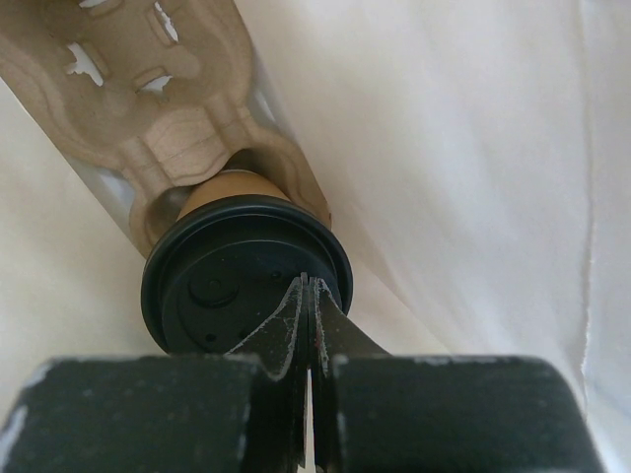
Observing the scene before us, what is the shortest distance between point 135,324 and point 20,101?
15.4 cm

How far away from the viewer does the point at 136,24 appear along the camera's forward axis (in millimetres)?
205

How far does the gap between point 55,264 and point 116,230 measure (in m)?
0.04

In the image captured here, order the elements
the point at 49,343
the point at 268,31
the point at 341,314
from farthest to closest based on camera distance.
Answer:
the point at 49,343, the point at 268,31, the point at 341,314

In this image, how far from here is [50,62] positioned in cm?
19.7

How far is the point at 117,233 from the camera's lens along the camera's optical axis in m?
0.24

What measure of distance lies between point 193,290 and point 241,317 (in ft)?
0.09

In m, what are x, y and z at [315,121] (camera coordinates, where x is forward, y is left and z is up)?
(0.262, -0.002, 0.079)

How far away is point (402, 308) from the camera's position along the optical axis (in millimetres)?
364

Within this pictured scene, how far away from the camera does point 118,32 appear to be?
204mm

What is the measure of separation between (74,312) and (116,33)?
175 millimetres

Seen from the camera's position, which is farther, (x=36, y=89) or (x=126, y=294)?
(x=126, y=294)

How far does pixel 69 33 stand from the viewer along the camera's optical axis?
0.20 metres

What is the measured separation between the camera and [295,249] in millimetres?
170

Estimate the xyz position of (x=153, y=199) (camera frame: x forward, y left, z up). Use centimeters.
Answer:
(23.6, 9.9, 2.3)

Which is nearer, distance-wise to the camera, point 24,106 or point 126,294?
point 24,106

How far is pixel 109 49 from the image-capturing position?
0.676 feet

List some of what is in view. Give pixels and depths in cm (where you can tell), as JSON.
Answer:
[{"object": "paper bag", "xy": [473, 148]}, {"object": "pulp carrier", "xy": [169, 89], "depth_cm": 22.6}, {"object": "takeout coffee", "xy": [232, 286], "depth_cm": 17.2}]
